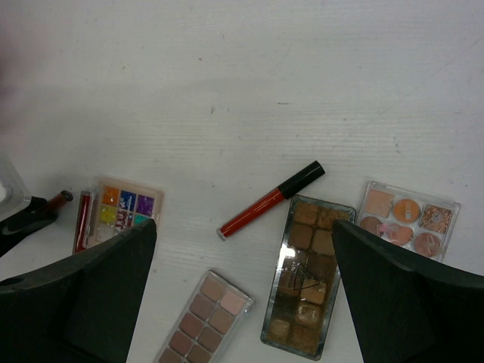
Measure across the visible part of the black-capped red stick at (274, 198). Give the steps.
Physical size ≈ 10.3 cm
Edges: (220, 236), (320, 166)
Size in the image = sqrt((320 - 220)^2 + (236 - 166)^2) = 122 px
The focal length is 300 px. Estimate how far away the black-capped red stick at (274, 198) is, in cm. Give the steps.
Distance = focal length * physical size / size in the image = 300 * 10.3 / 122 = 25.3 cm
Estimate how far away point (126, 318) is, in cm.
11.4
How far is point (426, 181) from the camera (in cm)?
22.6
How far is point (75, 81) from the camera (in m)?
0.299
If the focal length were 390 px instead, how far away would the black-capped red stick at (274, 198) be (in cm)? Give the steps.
Distance = focal length * physical size / size in the image = 390 * 10.3 / 122 = 32.9 cm
